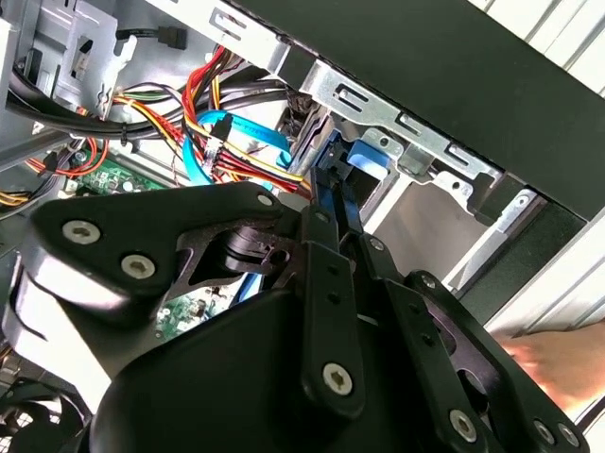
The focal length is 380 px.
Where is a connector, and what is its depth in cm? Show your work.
Location: (173, 37)
Edge pixels: (158, 38), (186, 38)
Apparent size = 186 - 158 = 28 px
Real size ~ 2.0 cm
Depth = focal length * real size / apparent size = 380 * 2.0 / 28 = 27.1 cm
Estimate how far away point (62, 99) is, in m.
0.25
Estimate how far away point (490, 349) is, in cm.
10.1
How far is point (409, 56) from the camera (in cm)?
11.9
